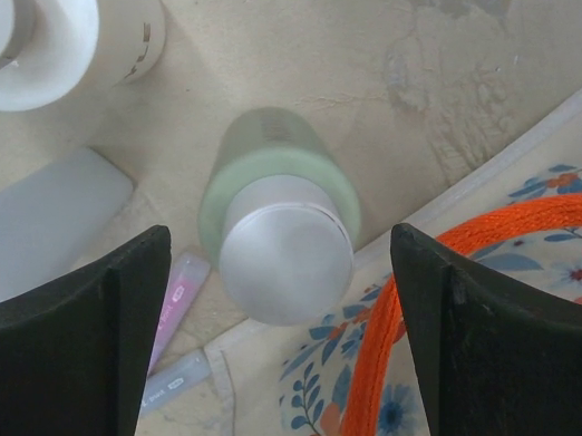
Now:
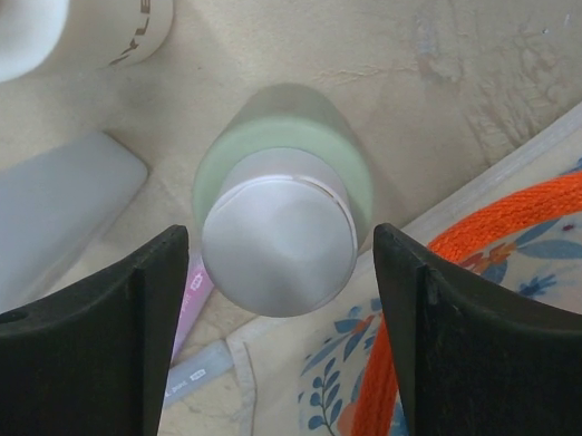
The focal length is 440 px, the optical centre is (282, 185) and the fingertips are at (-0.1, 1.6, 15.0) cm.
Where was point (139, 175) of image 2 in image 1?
[125, 191]
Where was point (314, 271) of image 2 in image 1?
[318, 285]
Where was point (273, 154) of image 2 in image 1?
[278, 181]
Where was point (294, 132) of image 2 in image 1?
[295, 161]
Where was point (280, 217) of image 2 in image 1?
[291, 239]
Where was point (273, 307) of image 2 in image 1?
[282, 317]
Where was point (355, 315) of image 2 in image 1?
[328, 322]
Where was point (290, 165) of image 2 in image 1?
[297, 193]
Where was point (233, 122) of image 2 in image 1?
[226, 145]
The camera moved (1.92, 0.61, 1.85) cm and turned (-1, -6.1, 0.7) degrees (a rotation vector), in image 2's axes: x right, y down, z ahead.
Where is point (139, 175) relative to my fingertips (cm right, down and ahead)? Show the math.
Match in image 1: (125, 191)
Lens distortion: small
Corrected for the turn = (125, 191) rotated by (1, 6.1, -0.7) degrees = (176, 185)
Parallax in x = 176 - 139 = 37 px
Pixels from centre = 176 - 282 = -106 px
Depth = (focal length · move right - pixels from centre · move ahead) / parallax = (440 · 1.92 - (-106) · 1.85) / 37 = (844.8 - (-196.1)) / 37 = 1040.9 / 37 = 28.1 cm
Right of the camera = (x - centre x) · depth / focal length = (139 - 282) · 28.1 / 440 = -9.1 cm
Down from the camera = (y - centre y) · depth / focal length = (175 - 185) · 28.1 / 440 = -0.6 cm
From the fingertips = (right, down, depth) - fingertips = (-9.1, -0.6, 28.1) - (-0.1, 1.6, 15.0) = (-9.0, -2.2, 13.1) cm
Between the fingers? no
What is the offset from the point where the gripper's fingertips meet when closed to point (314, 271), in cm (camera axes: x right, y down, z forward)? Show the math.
Match in image 1: (318, 285)
Lens distortion: small
Corrected for the turn = (318, 285) rotated by (1, 6.1, -0.7) degrees = (367, 278)
Parallax in x = 367 - 314 = 53 px
Pixels from centre = 367 - 282 = 85 px
Depth = (focal length · move right - pixels from centre · move ahead) / parallax = (440 · 1.92 - 85 · 1.85) / 53 = (844.8 - 157.25) / 53 = 687.55 / 53 = 13.0 cm
Right of the camera = (x - centre x) · depth / focal length = (314 - 282) · 13.0 / 440 = 0.9 cm
Down from the camera = (y - centre y) · depth / focal length = (271 - 185) · 13.0 / 440 = 2.5 cm
From the fingertips = (right, down, depth) - fingertips = (0.9, 2.5, 13.0) - (-0.1, 1.6, 15.0) = (1.0, 0.9, -2.0) cm
Between the fingers? yes
